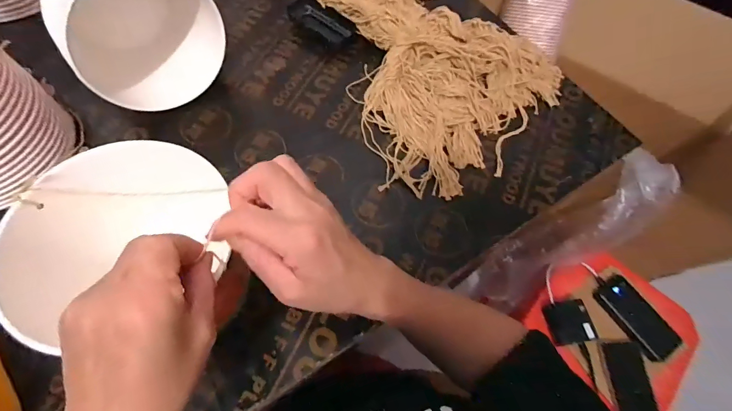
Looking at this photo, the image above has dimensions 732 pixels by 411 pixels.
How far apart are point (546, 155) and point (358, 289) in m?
0.352

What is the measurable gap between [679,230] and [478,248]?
61.3 centimetres

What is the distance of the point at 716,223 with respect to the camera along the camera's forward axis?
2.225 feet

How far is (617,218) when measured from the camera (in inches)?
24.29

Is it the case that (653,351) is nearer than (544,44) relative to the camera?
Yes

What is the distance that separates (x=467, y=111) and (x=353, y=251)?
0.978 ft

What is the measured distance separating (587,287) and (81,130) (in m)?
0.910

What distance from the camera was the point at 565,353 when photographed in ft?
2.311

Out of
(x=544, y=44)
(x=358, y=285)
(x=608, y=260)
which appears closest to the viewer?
(x=358, y=285)

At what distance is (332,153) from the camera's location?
0.468 meters

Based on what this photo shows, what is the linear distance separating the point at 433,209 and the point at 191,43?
0.377 metres

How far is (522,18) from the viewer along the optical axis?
3.196ft

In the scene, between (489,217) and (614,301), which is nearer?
(489,217)

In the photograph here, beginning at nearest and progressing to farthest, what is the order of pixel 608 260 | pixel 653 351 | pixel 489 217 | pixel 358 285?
1. pixel 358 285
2. pixel 489 217
3. pixel 653 351
4. pixel 608 260

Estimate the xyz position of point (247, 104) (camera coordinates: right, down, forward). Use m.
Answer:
(-0.161, -0.137, 0.495)

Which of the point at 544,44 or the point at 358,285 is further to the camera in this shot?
the point at 544,44

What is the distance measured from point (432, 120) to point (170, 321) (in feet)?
1.259

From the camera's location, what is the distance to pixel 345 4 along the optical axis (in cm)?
53.4

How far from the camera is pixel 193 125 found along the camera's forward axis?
47.3 cm

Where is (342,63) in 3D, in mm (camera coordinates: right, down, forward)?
(-35, -209, 533)

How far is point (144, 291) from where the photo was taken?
0.185 meters

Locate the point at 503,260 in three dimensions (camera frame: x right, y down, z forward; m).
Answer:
(0.316, 0.126, 0.837)

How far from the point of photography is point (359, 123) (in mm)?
489
